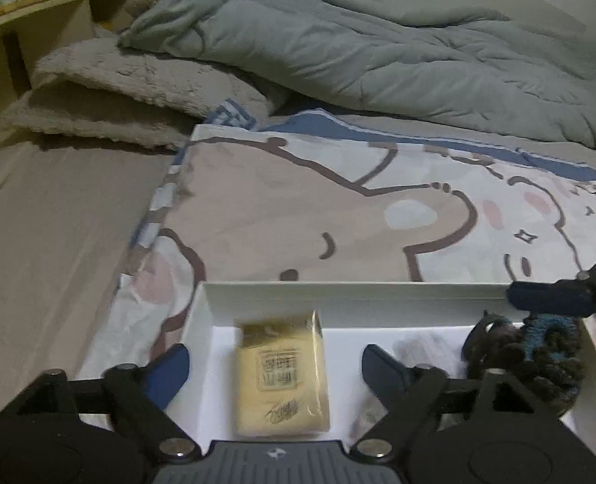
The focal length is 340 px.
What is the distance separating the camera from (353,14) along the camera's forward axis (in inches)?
25.21

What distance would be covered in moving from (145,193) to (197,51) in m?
0.25

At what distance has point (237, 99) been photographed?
19.11 inches

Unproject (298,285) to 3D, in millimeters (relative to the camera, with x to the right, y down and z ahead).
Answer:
(0, 30, 229)

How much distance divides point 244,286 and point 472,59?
78.2 cm

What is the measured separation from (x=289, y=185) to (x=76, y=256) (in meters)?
0.25

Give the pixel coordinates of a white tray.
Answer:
(365, 292)

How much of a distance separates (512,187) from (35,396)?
0.52m

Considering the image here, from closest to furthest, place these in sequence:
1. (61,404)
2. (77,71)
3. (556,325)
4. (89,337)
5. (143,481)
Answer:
(143,481) → (61,404) → (556,325) → (89,337) → (77,71)

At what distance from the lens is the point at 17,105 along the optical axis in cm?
41.7

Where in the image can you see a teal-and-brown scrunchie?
(540,362)

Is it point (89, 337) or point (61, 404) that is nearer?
point (61, 404)

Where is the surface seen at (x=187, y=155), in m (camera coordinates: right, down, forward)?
(-0.131, -0.105, 0.378)

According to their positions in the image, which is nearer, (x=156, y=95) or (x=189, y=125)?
(x=156, y=95)

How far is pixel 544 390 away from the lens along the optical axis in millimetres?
148

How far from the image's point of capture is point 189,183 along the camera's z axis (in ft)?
1.12

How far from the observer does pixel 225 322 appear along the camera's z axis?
0.25 meters

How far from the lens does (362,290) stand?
0.23m

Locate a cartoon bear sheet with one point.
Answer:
(321, 196)

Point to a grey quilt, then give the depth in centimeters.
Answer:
(365, 44), 53.1 centimeters

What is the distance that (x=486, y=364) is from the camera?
179mm
